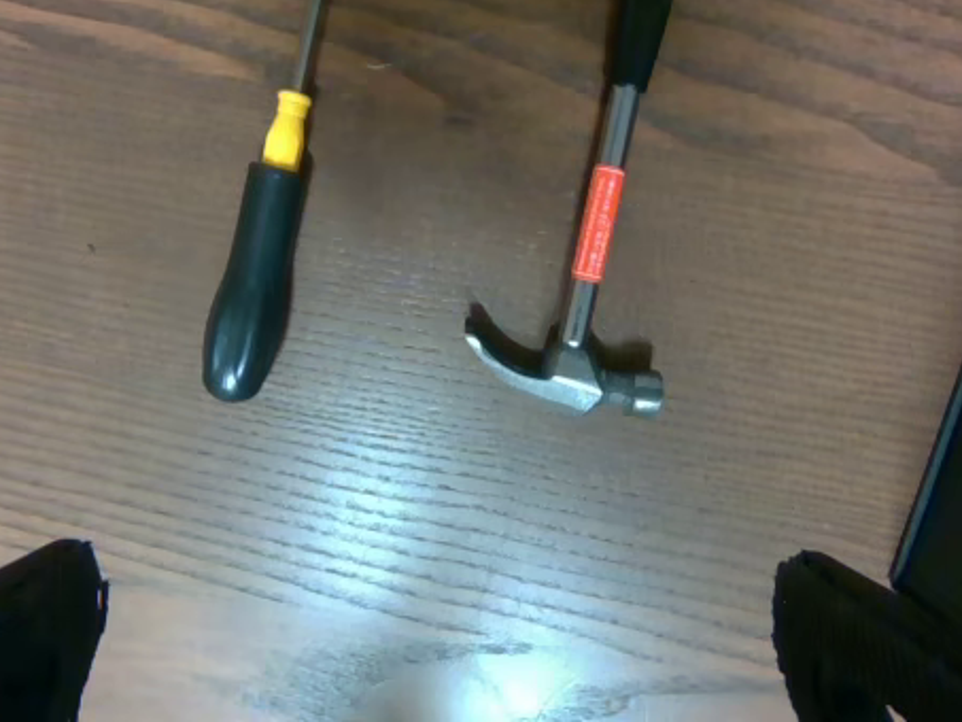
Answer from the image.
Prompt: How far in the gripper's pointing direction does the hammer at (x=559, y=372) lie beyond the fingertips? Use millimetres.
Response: Approx. 122 millimetres.

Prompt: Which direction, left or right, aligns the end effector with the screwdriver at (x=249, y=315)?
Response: Should be left.

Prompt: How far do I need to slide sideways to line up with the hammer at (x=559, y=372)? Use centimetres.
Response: About 3.8 centimetres to the right, I think.

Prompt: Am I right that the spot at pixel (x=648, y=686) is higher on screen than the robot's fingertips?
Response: No.

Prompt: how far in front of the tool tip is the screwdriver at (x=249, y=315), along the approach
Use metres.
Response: Around 0.127 metres to go.

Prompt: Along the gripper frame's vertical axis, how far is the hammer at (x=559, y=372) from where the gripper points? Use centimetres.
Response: Go 3.4 centimetres down.

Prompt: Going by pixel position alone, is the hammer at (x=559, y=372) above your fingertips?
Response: Yes.

